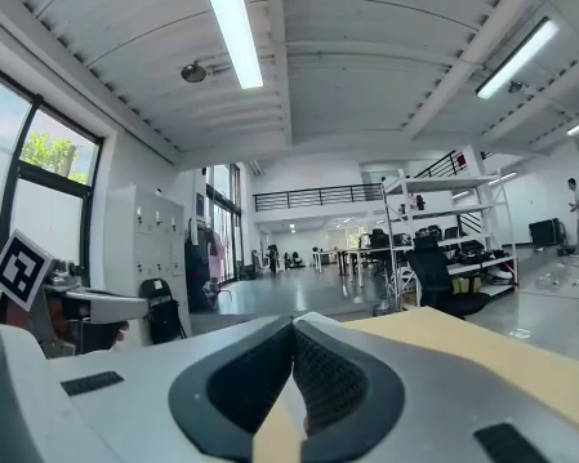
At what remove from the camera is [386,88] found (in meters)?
1.778

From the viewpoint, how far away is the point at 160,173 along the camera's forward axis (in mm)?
2484

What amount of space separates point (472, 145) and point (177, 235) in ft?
16.197

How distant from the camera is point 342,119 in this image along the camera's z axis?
2.390 m

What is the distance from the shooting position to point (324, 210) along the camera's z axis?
15.108 feet

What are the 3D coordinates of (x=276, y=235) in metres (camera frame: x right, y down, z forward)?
(-0.332, 0.100, 4.962)

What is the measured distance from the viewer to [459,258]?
7.623ft

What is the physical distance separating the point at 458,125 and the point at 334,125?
2.172m

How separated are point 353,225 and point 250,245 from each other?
2666mm

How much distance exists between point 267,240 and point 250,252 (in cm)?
71.2

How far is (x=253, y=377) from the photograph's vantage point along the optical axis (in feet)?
0.263

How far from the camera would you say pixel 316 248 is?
4843 mm

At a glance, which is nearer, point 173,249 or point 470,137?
point 173,249

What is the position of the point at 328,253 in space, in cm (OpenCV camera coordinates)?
(96.7, 55.4, 481.2)

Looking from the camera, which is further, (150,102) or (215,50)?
(150,102)

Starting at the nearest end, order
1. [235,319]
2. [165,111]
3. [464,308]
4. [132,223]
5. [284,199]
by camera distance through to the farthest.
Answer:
[464,308], [132,223], [165,111], [235,319], [284,199]

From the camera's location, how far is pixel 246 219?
4.561 metres

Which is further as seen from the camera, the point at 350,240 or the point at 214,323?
the point at 350,240

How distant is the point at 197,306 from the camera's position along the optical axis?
9.341 feet

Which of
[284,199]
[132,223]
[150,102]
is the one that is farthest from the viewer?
[284,199]

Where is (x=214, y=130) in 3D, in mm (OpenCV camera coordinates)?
(-1035, -1372, 2409)

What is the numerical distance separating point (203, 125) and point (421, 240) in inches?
117.44

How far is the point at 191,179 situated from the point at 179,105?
1741mm
